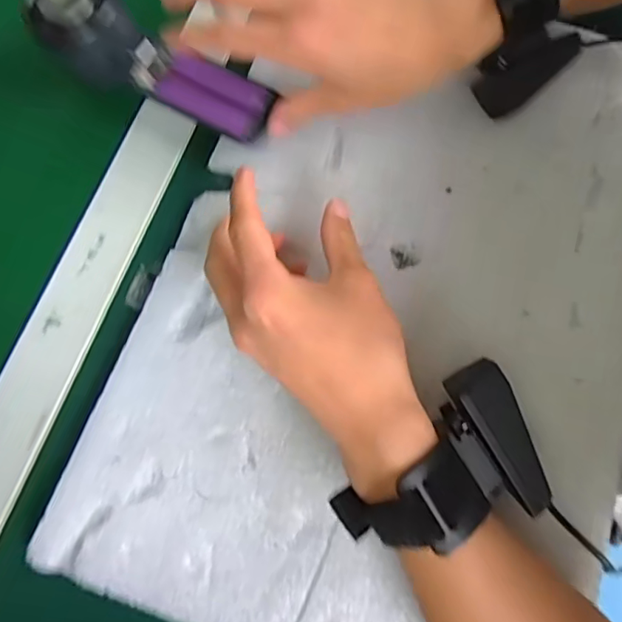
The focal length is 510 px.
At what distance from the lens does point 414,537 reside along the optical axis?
9.14 inches

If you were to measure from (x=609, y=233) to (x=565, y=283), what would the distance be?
0.04 metres

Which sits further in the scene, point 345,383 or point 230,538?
point 230,538

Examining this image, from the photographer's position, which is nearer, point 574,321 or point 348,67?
point 348,67

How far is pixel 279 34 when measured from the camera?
9.68 inches

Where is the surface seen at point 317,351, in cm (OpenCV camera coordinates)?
(0.4, 1.6, 23.7)

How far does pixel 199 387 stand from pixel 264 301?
9.2 centimetres

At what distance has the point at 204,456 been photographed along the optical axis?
1.004 feet

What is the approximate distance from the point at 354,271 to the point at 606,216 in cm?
16.6

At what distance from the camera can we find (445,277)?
304 mm

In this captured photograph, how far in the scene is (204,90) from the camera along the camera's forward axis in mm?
308

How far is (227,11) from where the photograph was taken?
0.826ft

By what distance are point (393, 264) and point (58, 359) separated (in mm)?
201

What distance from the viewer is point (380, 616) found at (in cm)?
28.7

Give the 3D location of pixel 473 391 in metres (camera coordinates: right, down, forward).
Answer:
(0.081, 0.038, 0.254)

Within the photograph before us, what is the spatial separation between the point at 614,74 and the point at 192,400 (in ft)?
1.11

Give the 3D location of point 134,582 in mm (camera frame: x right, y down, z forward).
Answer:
(-84, 129, 302)

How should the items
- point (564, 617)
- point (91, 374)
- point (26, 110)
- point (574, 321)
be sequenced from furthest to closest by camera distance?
1. point (26, 110)
2. point (91, 374)
3. point (574, 321)
4. point (564, 617)

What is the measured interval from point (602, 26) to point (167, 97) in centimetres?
30.4

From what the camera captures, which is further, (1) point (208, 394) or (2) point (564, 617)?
(1) point (208, 394)

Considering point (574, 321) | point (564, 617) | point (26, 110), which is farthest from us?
point (26, 110)

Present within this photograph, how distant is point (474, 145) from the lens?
30.3 centimetres

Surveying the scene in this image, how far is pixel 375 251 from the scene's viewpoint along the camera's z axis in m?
0.31
